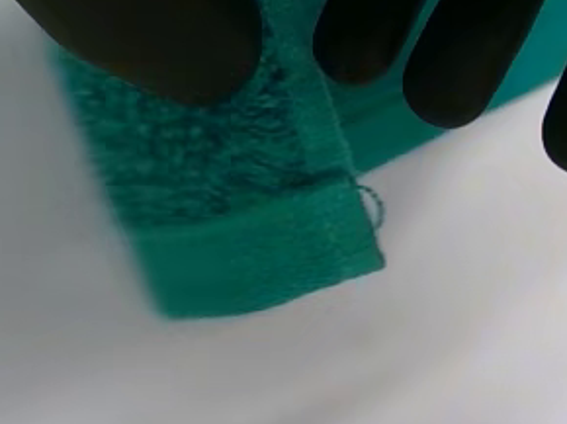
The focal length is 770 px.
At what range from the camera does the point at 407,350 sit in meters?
0.204

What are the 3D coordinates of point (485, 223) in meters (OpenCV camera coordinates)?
(0.057, 0.003, 0.214)

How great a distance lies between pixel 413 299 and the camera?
20.5cm

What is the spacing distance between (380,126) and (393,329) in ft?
0.178

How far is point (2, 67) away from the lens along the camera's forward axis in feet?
0.587

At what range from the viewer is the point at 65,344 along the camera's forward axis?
0.182m

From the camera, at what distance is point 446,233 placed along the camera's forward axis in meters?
0.209

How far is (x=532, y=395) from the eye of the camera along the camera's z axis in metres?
0.217

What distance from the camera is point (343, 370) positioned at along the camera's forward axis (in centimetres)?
19.9

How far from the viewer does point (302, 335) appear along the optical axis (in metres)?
0.196

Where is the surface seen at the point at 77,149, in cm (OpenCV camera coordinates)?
(-4.8, -1.5, 18.3)

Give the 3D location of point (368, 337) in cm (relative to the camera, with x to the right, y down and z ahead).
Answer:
(2.2, 3.2, 20.1)

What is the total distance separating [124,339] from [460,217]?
3.68 inches

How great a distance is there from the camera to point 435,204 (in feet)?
0.686
